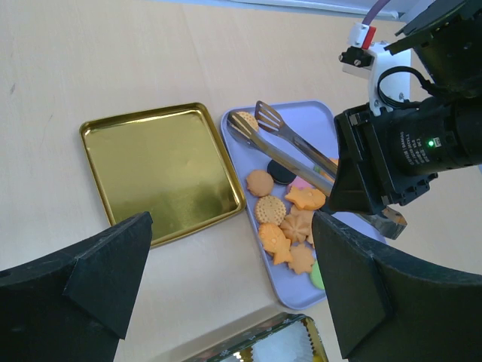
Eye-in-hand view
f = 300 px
If a tool must reach the gold lid from the side facing the cookies, is that left or right, from the camera's view?
(A) right (B) left
Answer: A
If the picture stays fixed, which way must the frame move to put the gold lid in the centre, right or left?
(A) left (B) right
Answer: A
